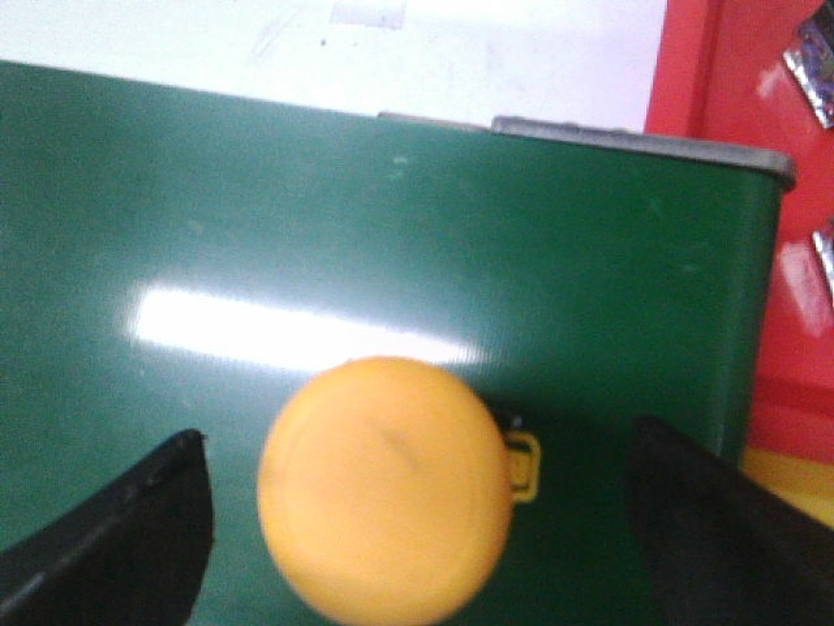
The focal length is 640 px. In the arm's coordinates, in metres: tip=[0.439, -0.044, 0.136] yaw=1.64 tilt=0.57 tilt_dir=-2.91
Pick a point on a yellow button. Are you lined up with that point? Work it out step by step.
Yellow button: pixel (386, 494)
Going straight down, the gripper lands at: (429, 474)
Offset right in the picture ≈ -0.004 m
Offset up in the picture ≈ -0.002 m
Picture right, in the arm's axes = (cos(yaw), sin(yaw)) = (cos(1.64), sin(1.64)) = (-0.069, 0.998)
Picture up, in the arm's axes = (-sin(yaw), cos(yaw)) = (-0.998, -0.069)
Move = offset right * picture right + offset up * picture up = -0.004 * (-0.069, 0.998) + (-0.002) * (-0.998, -0.069) = (0.002, -0.004) m
New position = tip + move = (0.439, -0.044) + (0.002, -0.004) = (0.441, -0.048) m
Length of the move = sqrt(0.002^2 + (-0.004)^2) = 0.004 m
Lined up (within 0.02 m)? 0.004 < 0.02, so yes
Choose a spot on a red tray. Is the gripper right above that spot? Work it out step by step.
Red tray: pixel (725, 88)
Going straight down, the gripper lands at: (429, 474)
Offset right in the picture ≈ 0.103 m
Offset up in the picture ≈ 0.130 m
Picture right, in the arm's axes = (cos(yaw), sin(yaw)) = (cos(1.64), sin(1.64)) = (-0.069, 0.998)
Picture up, in the arm's axes = (-sin(yaw), cos(yaw)) = (-0.998, -0.069)
Move = offset right * picture right + offset up * picture up = 0.103 * (-0.069, 0.998) + 0.130 * (-0.998, -0.069) = (-0.137, 0.094) m
New position = tip + move = (0.439, -0.044) + (-0.137, 0.094) = (0.302, 0.050) m
Length of the move = sqrt((-0.137)^2 + 0.094^2) = 0.166 m
Lined up (within 0.02 m)? 0.166 >= 0.02, so no
